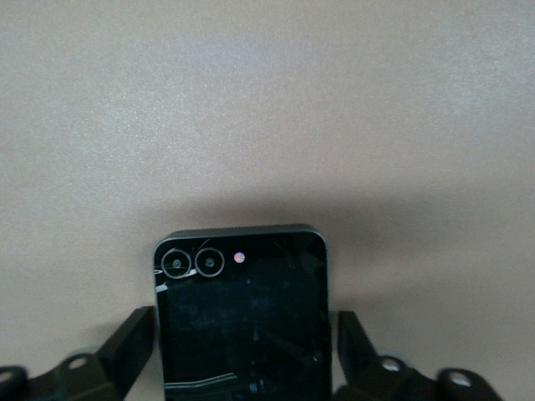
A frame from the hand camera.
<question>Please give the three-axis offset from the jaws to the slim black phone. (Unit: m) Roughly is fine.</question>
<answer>left 0.00, then up 0.02, then back 0.03</answer>
